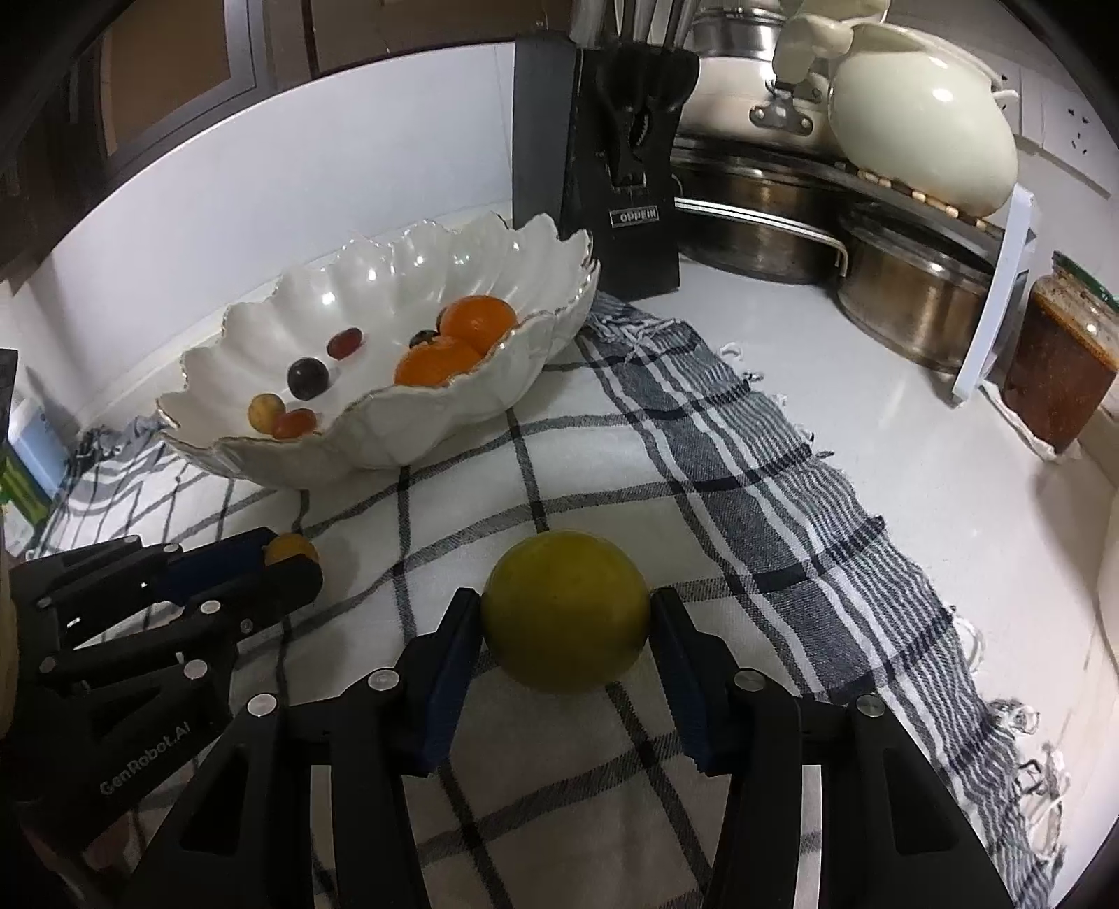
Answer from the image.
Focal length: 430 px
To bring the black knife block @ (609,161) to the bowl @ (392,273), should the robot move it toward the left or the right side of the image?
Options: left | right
left

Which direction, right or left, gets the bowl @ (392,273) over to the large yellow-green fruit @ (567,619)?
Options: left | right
right

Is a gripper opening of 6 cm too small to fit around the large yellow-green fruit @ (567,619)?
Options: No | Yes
No

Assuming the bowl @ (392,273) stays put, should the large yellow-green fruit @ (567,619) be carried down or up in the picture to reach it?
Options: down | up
up

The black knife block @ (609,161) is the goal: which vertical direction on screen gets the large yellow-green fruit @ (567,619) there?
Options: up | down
up

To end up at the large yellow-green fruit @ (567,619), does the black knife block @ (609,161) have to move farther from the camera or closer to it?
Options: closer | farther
closer

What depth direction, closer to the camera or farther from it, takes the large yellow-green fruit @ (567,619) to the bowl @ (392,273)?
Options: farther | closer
farther

